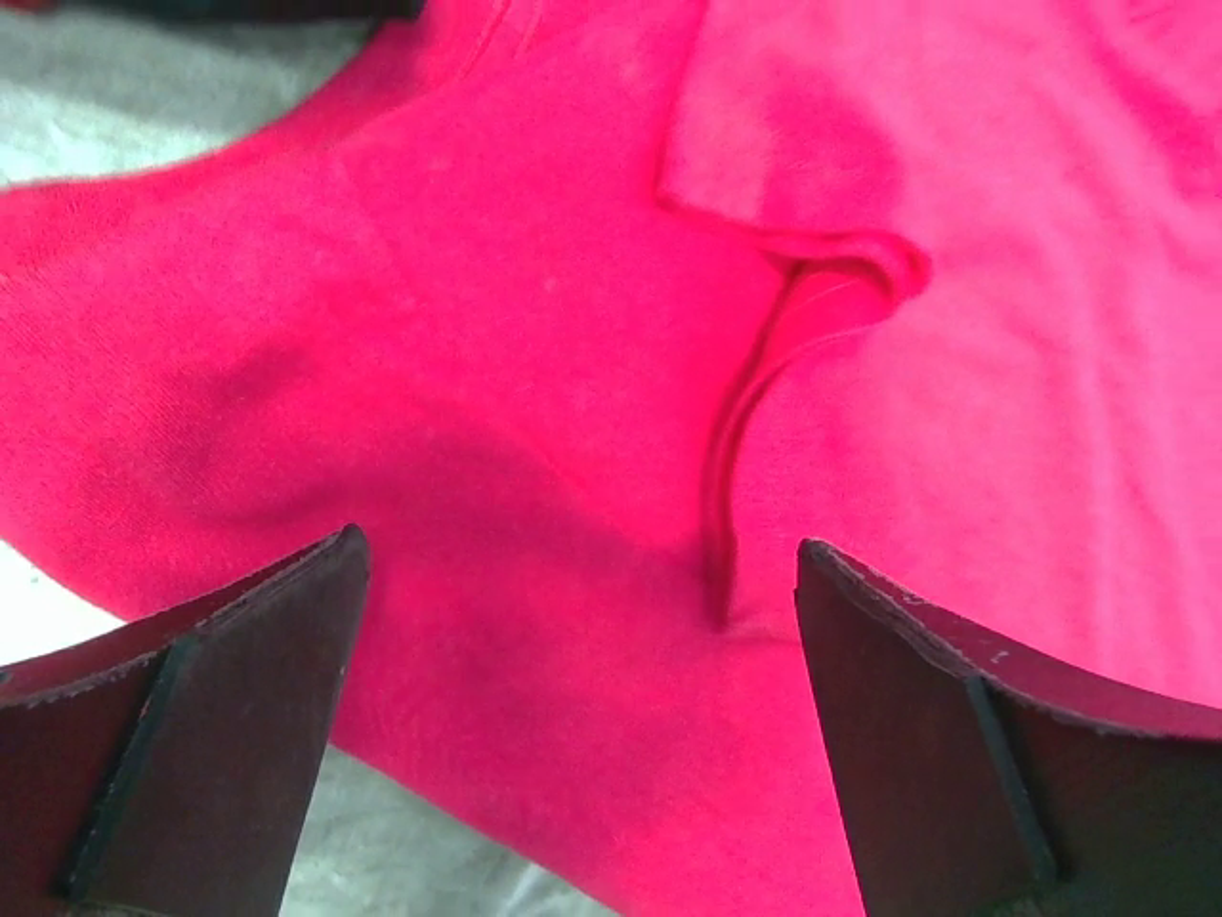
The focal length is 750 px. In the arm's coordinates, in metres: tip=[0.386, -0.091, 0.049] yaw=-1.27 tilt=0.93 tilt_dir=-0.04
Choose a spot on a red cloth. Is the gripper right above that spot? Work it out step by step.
Red cloth: at (524, 314)
Where the gripper would land: (535, 536)
Offset right in the image ≈ -0.005 m
Offset up in the image ≈ 0.051 m
Image right, in the arm's axes = (cos(yaw), sin(yaw)) = (cos(-1.27), sin(-1.27)) = (0.296, -0.955)
Image up, in the arm's axes = (-sin(yaw), cos(yaw)) = (0.955, 0.296)
Move = offset right · image right + offset up · image up = -0.005 · (0.296, -0.955) + 0.051 · (0.955, 0.296) = (0.047, 0.020) m
Goal = tip + move = (0.386, -0.091) + (0.047, 0.020) = (0.433, -0.071) m
Length of the move = √(0.047² + 0.020²) = 0.051 m
Lined up (within 0.02 m)? 0.051 ≥ 0.02, so no
